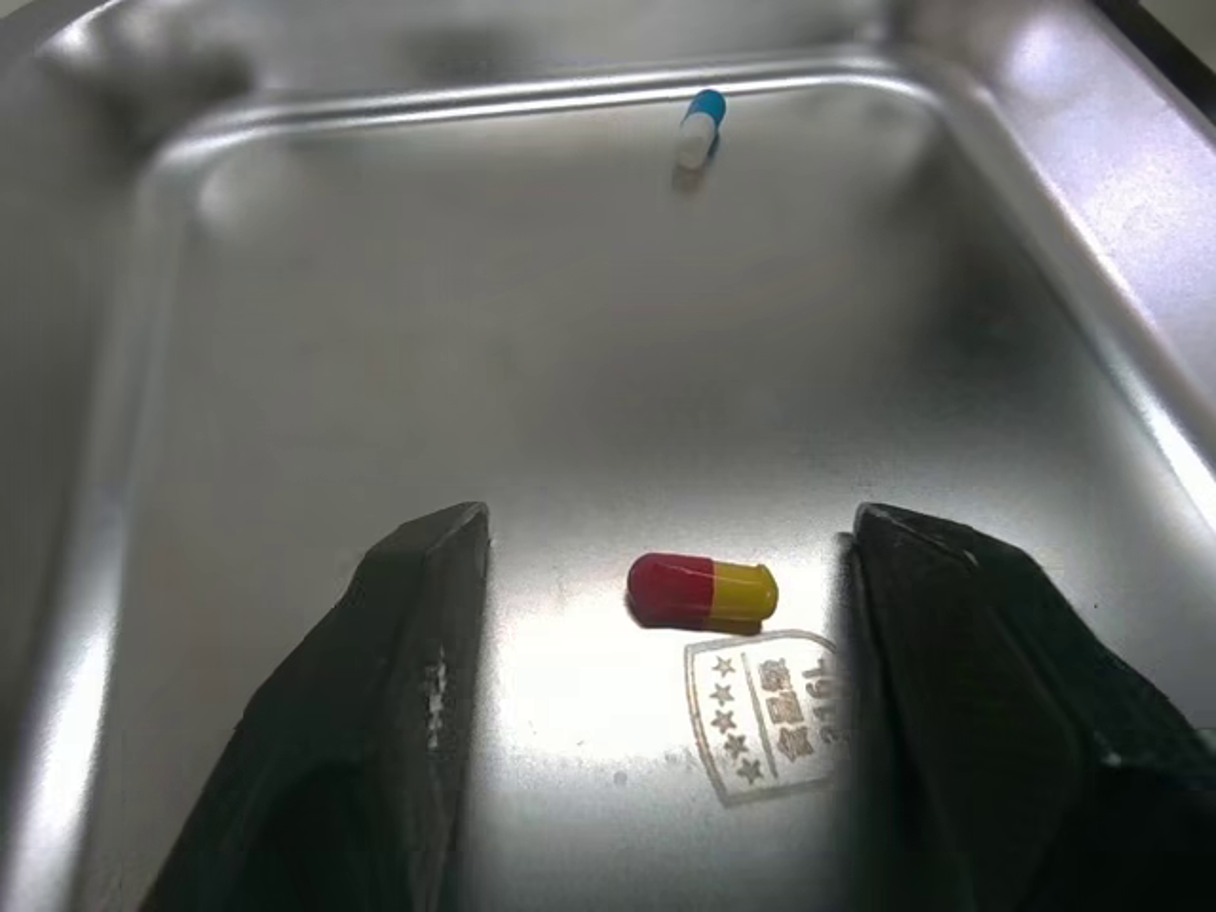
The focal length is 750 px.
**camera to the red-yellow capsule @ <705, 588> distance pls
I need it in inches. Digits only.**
3.8

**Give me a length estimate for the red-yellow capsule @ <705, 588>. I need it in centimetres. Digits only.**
1.9

